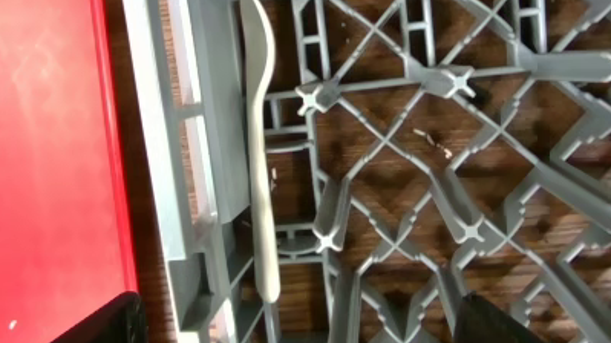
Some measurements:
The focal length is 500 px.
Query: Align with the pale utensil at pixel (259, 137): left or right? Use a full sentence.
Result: Horizontally, the pale utensil at pixel (259, 137) is offset from the gripper to the left.
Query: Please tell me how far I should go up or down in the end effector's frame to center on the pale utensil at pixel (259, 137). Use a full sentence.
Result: The up/down offset of the pale utensil at pixel (259, 137) from the tool axis, in the tool frame, is 3.5 cm down.
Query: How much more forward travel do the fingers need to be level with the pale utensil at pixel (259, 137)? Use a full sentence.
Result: Along the tool axis, the pale utensil at pixel (259, 137) sits beyond the tool tip by 16.0 cm.
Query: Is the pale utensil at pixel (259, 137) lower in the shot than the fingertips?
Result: No.
